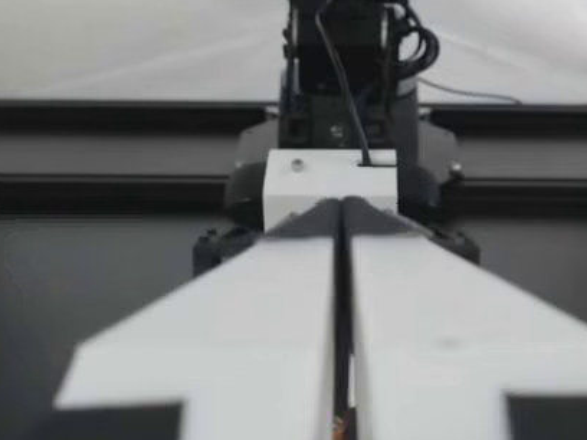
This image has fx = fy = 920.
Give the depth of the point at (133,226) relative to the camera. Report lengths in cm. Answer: 75.8 centimetres
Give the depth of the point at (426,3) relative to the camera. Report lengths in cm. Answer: 89.8 centimetres
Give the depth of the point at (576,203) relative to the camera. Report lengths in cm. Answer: 76.4 centimetres
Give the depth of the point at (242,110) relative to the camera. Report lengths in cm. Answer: 91.2 centimetres
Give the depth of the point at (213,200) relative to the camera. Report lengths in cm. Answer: 78.7 centimetres
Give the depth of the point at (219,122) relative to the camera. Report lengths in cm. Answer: 91.7 centimetres
